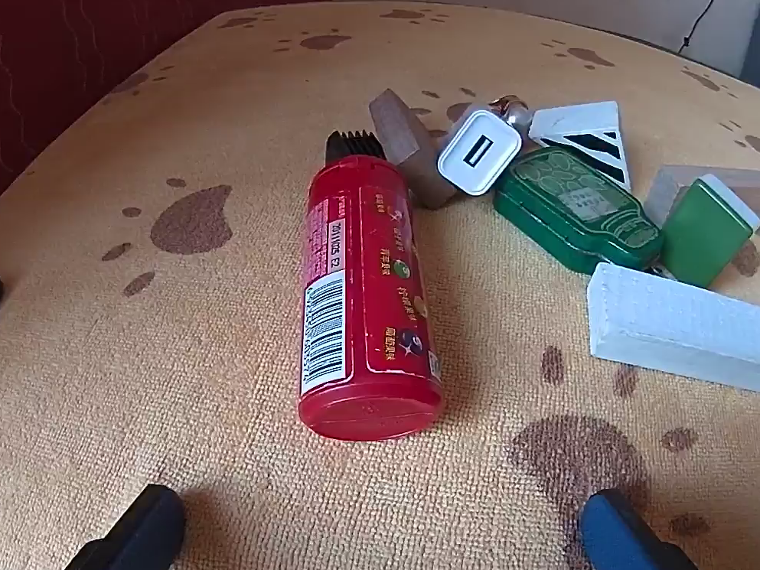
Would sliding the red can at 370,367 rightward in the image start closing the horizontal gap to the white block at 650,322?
yes

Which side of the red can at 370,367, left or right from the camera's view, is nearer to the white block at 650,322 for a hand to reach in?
right

